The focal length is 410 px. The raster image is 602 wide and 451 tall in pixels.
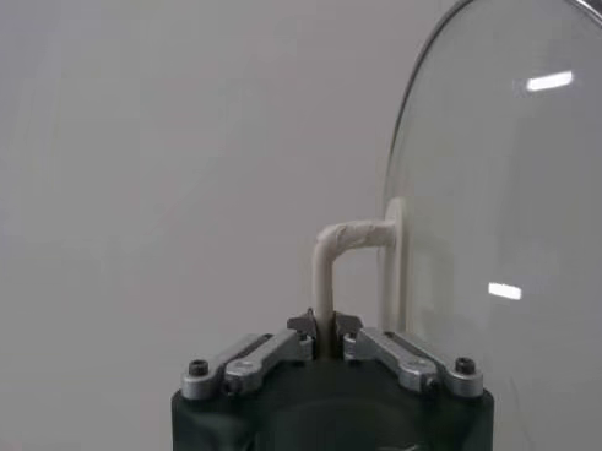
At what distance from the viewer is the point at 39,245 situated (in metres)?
0.689

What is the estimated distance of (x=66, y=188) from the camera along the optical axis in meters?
0.681

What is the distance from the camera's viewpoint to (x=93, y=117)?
674 mm

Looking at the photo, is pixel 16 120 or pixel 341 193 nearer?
pixel 341 193

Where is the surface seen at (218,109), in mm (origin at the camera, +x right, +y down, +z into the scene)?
(-128, -179, 628)

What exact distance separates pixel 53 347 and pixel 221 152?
1.452 ft

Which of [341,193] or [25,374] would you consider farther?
[25,374]

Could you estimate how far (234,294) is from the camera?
2.019 ft

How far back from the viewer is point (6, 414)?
69.3cm

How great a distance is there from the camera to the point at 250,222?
61.3 centimetres

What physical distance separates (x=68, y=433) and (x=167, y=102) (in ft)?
1.903

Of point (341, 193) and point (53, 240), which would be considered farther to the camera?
point (53, 240)

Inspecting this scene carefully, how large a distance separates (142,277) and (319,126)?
36.6cm

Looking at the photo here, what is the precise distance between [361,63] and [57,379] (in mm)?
712

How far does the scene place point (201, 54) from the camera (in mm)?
637

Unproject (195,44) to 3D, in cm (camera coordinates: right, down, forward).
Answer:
(-16.7, -28.5, 64.0)

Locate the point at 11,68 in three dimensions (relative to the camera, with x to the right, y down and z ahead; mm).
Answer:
(-509, -276, 702)

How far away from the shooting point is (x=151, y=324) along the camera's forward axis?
25.29 inches

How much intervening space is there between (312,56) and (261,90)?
0.291ft

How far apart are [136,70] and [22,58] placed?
22.3 cm

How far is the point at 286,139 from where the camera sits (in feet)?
1.985
